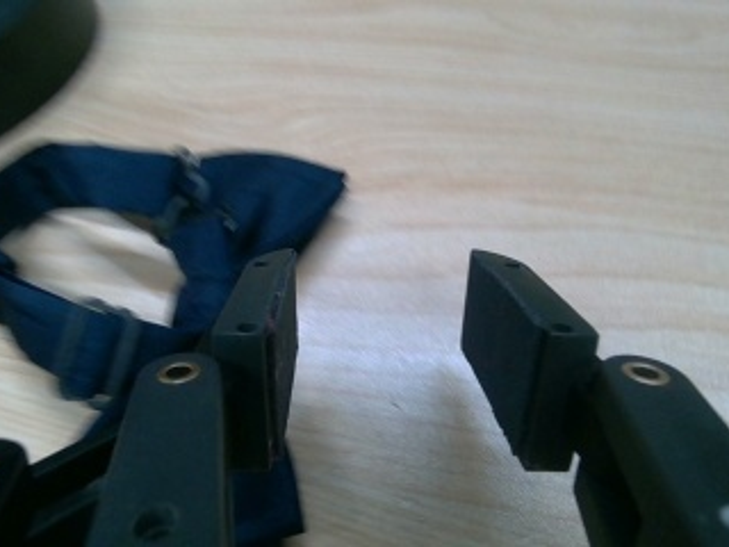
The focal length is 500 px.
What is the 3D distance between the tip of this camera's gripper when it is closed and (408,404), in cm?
2.7

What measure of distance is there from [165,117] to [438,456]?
0.478 feet

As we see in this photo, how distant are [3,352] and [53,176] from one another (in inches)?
1.96

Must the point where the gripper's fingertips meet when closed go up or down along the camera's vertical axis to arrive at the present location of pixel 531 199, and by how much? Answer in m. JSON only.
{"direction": "up", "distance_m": 0.029}

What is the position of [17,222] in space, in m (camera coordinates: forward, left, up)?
(0.142, 0.104, 0.015)

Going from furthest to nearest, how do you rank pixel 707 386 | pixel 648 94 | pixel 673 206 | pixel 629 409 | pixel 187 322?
pixel 648 94 > pixel 673 206 > pixel 707 386 > pixel 187 322 > pixel 629 409

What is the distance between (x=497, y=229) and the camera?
0.482ft

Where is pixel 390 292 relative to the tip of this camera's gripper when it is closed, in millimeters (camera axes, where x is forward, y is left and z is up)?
(23, -4, 1)

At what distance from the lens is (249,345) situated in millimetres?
71

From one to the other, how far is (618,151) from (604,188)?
0.67 inches

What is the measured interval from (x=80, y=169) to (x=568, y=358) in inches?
5.04

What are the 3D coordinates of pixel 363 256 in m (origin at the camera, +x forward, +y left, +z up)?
(0.142, 0.001, 0.005)

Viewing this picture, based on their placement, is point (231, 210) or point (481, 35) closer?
point (231, 210)

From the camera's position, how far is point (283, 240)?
137 millimetres

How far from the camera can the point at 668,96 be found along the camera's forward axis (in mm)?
175

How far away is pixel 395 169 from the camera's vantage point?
6.24 inches

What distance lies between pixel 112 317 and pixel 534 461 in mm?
83

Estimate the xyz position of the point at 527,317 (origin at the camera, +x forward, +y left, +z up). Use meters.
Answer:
(0.077, -0.025, -0.007)

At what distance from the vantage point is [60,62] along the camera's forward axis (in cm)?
17.8

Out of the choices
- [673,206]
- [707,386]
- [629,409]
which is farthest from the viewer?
[673,206]

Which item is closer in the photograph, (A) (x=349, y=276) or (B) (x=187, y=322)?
(B) (x=187, y=322)

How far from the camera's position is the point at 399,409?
4.72 inches

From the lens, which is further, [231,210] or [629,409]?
[231,210]

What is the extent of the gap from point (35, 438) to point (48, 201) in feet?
0.224

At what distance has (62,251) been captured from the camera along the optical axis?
14.4cm

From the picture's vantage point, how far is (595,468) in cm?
6.9

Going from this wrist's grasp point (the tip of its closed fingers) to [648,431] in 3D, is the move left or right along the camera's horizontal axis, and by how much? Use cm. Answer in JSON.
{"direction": "right", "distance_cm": 2.9}
